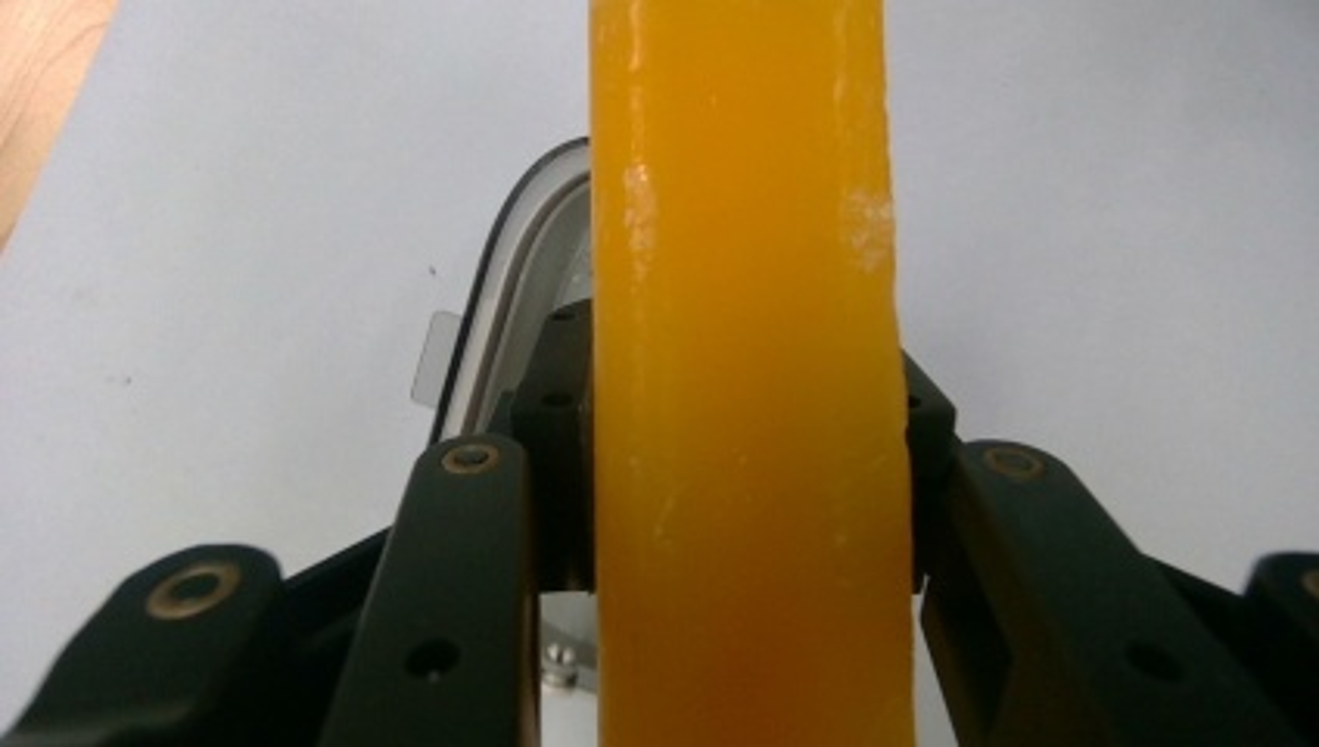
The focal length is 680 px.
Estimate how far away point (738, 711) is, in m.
0.071
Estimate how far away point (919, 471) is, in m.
0.081
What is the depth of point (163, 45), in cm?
21.7
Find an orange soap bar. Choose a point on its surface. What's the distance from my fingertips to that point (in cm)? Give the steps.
Where the fingertips would meet: at (689, 344), depth ≈ 10.8 cm
Orange soap bar: at (754, 483), depth ≈ 7.2 cm
Ahead = object depth - fingertip depth = 7.2 - 10.8 = -3.6 cm
Right of the fingertips ≈ 0.5 cm
Down from the fingertips ≈ 1.6 cm
Distance = √(ahead² + right² + down²) = √((-3.6)² + 0.5² + 1.6²) = 4.0 cm
